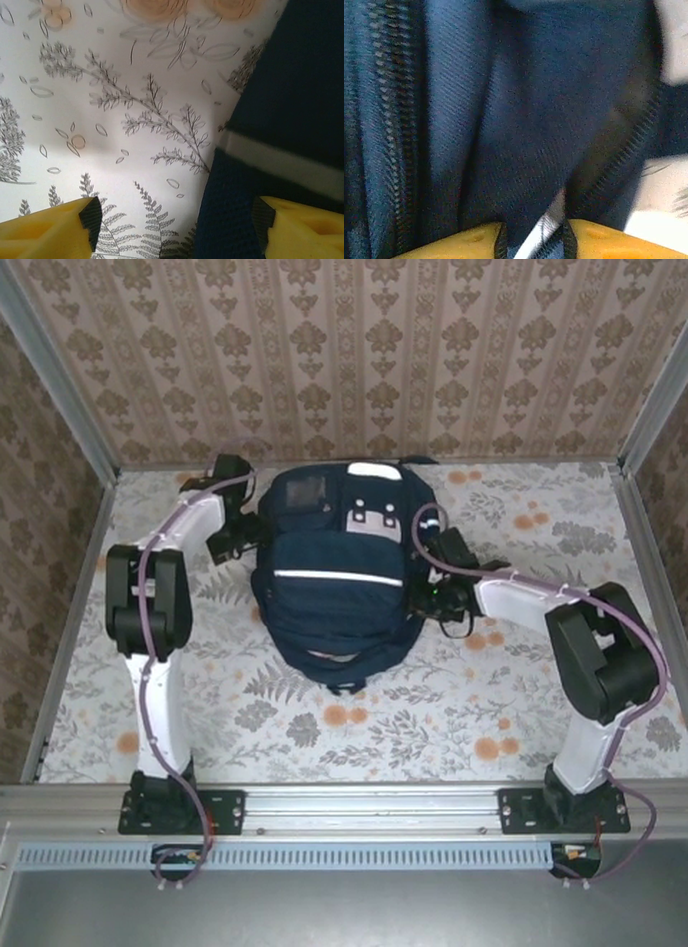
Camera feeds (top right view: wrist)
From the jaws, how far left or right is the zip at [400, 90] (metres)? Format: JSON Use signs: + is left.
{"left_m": 0.034}
